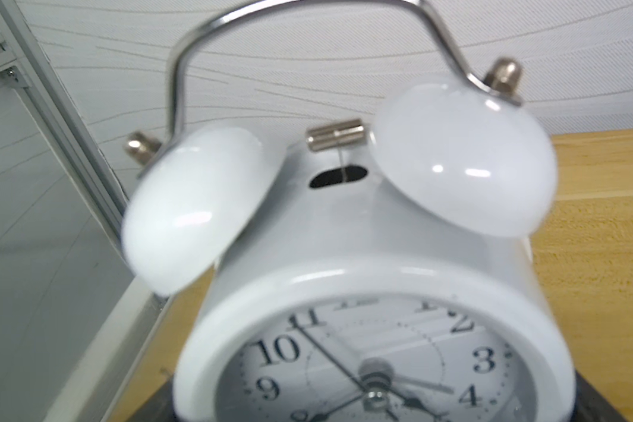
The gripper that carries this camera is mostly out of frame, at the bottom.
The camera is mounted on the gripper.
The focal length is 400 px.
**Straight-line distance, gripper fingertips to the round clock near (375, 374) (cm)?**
1.7 centimeters

